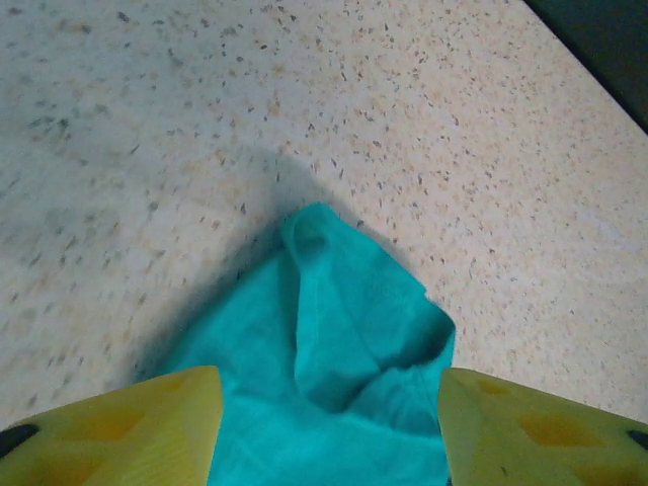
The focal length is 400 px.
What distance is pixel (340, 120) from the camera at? That's 7.2 inches.
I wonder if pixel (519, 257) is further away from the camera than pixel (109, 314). yes
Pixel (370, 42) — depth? Estimated at 7.5 inches.
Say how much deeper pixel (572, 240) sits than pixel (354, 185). Just about 4.2 inches.
